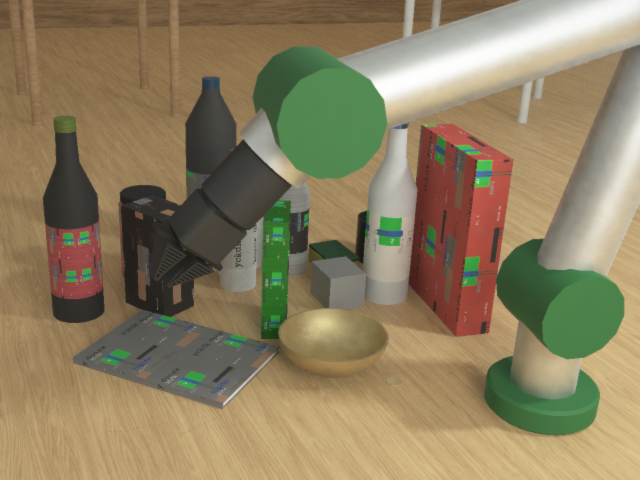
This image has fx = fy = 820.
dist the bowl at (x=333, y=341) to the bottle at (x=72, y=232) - 40.3 cm
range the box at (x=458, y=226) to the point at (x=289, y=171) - 45.6 cm
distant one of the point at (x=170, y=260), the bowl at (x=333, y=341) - the bowl at (x=333, y=341)
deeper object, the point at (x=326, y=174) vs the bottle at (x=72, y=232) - the bottle at (x=72, y=232)
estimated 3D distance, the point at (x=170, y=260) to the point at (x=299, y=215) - 54.6 cm
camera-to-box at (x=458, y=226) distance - 120.0 cm
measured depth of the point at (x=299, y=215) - 137.1 cm
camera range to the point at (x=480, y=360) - 117.5 cm
